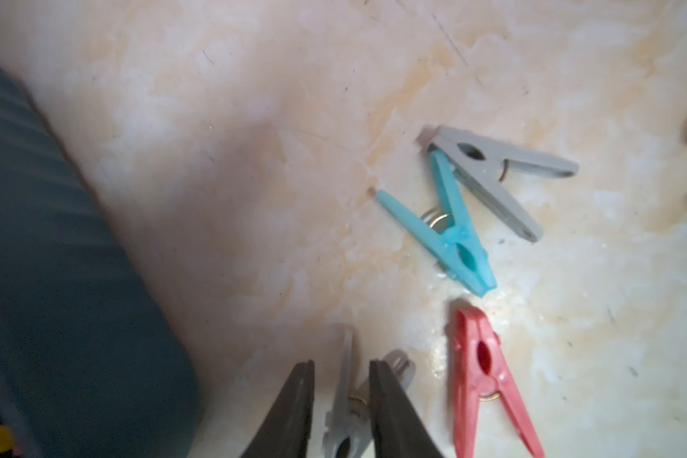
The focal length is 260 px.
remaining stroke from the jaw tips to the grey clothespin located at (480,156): 5 cm
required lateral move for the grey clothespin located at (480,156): Right
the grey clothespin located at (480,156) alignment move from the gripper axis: Right: 6 cm, up: 6 cm
